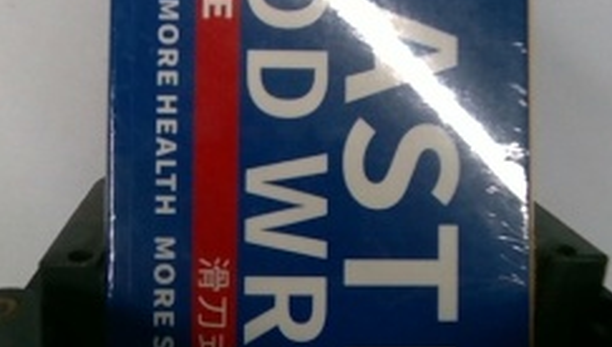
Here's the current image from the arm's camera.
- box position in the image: <318, 167>
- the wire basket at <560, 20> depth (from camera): Wire basket not found.
